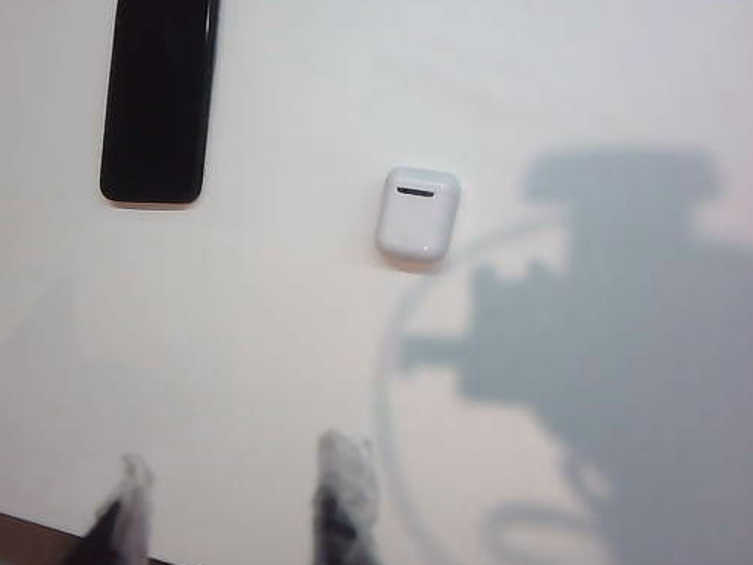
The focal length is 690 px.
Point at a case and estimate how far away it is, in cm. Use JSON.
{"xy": [417, 212], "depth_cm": 40.1}
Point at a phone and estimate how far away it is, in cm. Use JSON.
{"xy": [161, 88], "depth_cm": 49.1}
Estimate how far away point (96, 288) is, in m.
0.502
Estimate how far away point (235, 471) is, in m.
0.443
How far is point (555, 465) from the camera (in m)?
0.376
